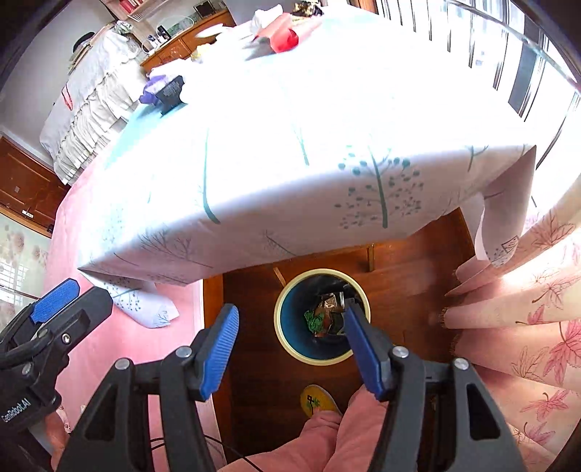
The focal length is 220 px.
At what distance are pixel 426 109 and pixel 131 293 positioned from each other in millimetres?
526

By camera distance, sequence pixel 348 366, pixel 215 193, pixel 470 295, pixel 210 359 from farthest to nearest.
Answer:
pixel 348 366
pixel 470 295
pixel 215 193
pixel 210 359

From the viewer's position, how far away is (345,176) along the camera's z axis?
145 mm

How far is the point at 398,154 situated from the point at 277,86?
158 millimetres

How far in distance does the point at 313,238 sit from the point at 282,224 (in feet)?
0.164

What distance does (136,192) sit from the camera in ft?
0.739

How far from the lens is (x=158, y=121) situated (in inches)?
11.22

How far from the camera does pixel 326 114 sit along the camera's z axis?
0.159 meters

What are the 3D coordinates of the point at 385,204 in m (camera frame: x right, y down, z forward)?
(0.082, -0.039, 0.179)

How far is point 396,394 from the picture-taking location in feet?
0.173

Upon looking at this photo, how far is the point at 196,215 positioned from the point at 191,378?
14.1 cm

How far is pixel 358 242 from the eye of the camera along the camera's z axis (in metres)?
0.261

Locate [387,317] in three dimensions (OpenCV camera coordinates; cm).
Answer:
(32.7, 23.4, 68.0)

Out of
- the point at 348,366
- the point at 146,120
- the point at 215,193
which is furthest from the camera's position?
the point at 348,366

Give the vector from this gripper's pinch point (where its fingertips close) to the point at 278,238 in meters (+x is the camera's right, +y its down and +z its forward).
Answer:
(-0.014, -0.047, 0.094)

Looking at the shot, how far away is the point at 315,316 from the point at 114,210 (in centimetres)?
64.5

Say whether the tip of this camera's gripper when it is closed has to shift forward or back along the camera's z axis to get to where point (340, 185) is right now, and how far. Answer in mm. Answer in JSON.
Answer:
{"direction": "forward", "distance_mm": 22}

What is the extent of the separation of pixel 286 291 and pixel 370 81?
1.609ft

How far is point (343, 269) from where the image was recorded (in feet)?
2.548

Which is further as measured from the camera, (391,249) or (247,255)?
(391,249)

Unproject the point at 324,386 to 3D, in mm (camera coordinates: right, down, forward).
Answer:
(117, 485, 671)

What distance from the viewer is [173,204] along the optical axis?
186 mm

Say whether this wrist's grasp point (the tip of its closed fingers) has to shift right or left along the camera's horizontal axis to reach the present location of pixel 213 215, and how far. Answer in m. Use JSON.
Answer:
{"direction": "left", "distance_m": 0.065}

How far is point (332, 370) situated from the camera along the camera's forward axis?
68.1 cm

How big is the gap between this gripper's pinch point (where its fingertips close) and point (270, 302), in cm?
72.0

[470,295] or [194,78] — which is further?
[470,295]
